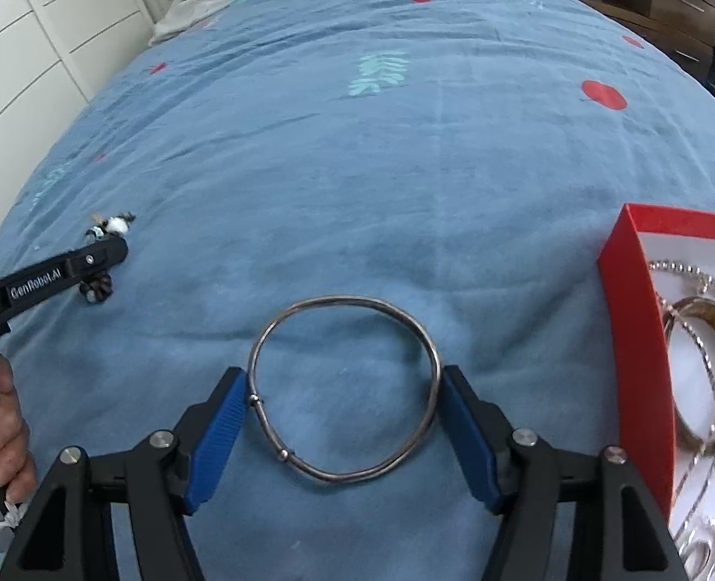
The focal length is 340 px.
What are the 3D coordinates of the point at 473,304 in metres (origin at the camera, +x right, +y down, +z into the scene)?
(0.047, 0.006, 0.131)

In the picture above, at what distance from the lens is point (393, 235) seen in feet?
0.51

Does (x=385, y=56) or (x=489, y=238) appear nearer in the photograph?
(x=489, y=238)

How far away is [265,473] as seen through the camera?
0.357 feet

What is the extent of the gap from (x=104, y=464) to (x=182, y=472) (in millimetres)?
24

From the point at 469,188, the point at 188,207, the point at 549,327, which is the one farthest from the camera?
the point at 188,207

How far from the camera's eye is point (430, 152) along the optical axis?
0.590 ft

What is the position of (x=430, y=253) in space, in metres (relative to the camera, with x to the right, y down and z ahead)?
(0.032, -0.016, 0.146)

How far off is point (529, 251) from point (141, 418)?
0.20 metres

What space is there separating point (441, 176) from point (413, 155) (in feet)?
0.08

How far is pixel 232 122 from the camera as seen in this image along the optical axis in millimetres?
247

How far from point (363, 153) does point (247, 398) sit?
14.8cm

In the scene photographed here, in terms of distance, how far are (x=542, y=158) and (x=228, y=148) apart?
0.703ft

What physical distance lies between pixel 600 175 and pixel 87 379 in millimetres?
325

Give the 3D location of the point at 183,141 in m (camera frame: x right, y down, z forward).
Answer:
(-0.154, -0.133, 0.252)

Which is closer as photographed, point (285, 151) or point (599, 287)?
point (599, 287)

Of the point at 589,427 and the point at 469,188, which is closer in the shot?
the point at 589,427

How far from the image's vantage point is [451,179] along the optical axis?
0.17m

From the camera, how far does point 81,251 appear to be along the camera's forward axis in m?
0.15

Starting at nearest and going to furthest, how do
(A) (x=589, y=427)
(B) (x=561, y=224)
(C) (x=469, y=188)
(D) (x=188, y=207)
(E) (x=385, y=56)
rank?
1. (A) (x=589, y=427)
2. (B) (x=561, y=224)
3. (C) (x=469, y=188)
4. (D) (x=188, y=207)
5. (E) (x=385, y=56)

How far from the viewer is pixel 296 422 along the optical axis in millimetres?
118

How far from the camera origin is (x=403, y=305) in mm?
136

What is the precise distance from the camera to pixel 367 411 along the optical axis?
0.384ft
